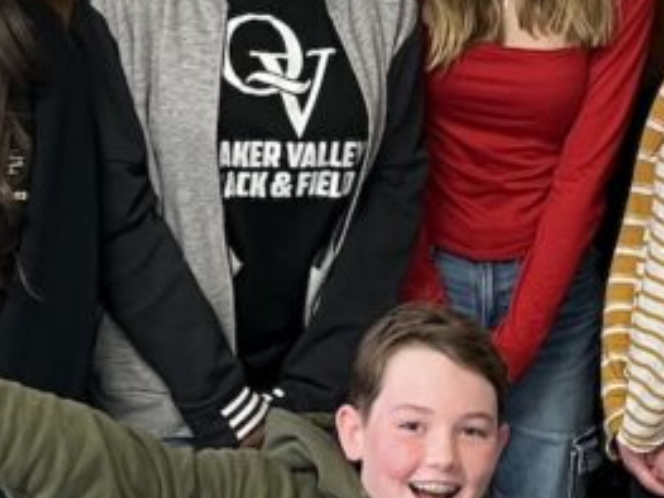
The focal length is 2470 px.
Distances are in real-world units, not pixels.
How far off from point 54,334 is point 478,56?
630 millimetres

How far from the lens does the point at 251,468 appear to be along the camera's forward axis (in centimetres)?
242

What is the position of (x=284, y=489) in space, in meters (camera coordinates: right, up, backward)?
(-0.05, -0.23, -2.42)

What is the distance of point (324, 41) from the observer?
297cm

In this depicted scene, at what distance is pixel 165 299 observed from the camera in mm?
2942

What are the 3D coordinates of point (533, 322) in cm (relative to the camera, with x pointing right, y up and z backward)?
(26, -9, -314)

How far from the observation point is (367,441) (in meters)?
2.37

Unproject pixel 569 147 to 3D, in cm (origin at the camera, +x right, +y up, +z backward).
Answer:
(30, 13, -313)

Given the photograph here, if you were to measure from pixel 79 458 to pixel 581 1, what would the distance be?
3.50 feet

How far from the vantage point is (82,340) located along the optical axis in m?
2.89

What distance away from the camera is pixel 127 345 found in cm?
300

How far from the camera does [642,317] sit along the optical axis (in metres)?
3.01

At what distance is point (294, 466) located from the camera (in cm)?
245

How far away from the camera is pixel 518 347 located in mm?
3146
